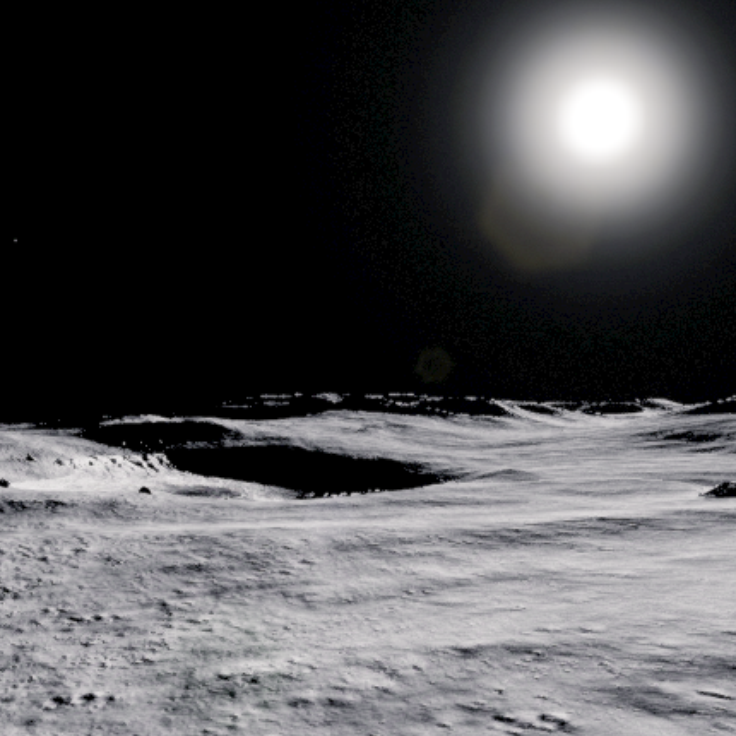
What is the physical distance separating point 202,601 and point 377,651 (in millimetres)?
14857

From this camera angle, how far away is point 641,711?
42.1 ft

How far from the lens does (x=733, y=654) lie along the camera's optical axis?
1584 centimetres

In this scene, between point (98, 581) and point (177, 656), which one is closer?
point (177, 656)

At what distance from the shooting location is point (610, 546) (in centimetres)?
4003

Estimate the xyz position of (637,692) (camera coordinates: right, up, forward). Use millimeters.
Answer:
(7519, -9155, 13933)

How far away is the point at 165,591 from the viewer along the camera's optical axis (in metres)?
33.4

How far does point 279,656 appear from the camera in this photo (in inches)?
821

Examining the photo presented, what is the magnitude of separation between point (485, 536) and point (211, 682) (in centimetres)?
3205

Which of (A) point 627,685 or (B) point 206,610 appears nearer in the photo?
(A) point 627,685

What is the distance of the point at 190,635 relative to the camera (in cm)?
2498

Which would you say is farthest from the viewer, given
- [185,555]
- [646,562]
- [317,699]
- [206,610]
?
[185,555]

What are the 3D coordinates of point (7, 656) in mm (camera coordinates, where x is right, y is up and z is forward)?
(-16252, -13296, 23900)

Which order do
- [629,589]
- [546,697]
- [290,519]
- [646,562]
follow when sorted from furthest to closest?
[290,519] → [646,562] → [629,589] → [546,697]

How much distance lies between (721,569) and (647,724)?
2145 cm

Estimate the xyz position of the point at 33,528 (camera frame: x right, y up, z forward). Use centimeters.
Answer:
(-4600, -2300, 7503)

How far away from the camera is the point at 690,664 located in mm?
15410

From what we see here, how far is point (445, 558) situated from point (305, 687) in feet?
77.4

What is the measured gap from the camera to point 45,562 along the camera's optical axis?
134 feet

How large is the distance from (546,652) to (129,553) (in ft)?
119

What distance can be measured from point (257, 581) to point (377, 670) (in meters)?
19.0

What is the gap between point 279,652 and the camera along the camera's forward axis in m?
21.3

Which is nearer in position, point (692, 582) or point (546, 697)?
point (546, 697)
